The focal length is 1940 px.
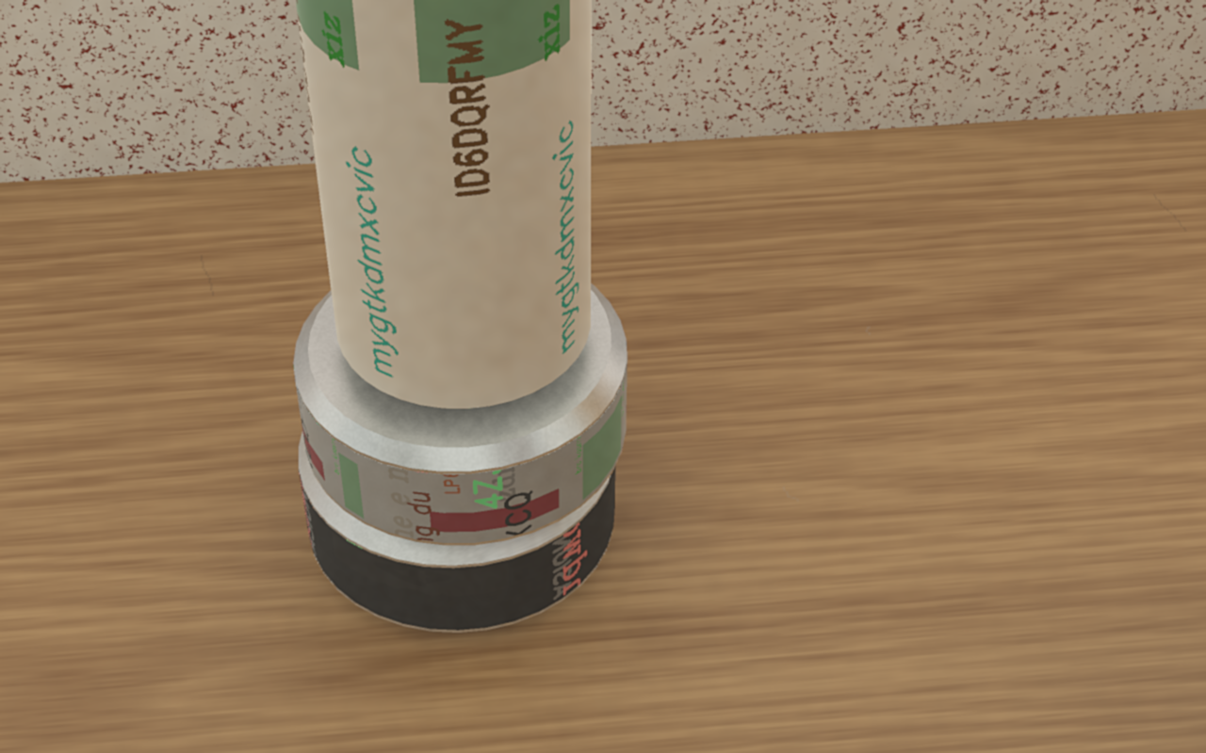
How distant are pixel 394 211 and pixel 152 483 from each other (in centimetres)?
16.4

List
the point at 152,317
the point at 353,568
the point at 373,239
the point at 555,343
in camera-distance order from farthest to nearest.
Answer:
the point at 152,317 > the point at 353,568 > the point at 555,343 > the point at 373,239

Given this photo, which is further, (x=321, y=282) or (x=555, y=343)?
(x=321, y=282)

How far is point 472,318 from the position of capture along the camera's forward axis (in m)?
0.447

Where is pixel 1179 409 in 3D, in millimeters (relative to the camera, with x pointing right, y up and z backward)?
(171, -10, -575)

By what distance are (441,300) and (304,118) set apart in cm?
22.4

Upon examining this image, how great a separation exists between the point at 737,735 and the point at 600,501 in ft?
0.231

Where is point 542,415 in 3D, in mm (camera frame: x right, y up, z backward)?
(-15, -10, -473)

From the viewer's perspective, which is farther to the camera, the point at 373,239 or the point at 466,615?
the point at 466,615

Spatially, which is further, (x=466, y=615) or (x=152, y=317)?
(x=152, y=317)

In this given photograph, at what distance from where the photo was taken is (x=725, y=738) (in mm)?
490

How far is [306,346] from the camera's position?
49.2 centimetres

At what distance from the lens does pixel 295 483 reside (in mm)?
552

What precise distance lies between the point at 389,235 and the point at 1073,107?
330 mm

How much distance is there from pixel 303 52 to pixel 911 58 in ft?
0.957

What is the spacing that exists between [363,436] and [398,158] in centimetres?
8.3

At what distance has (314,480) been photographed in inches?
19.96

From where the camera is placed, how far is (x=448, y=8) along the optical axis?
1.275 feet

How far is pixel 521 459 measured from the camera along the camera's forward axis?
1.535ft

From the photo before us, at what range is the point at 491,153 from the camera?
416 mm

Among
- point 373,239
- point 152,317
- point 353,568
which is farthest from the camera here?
point 152,317

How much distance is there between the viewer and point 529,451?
46.8 centimetres

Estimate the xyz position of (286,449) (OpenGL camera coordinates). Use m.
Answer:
(-0.092, -0.021, -0.562)
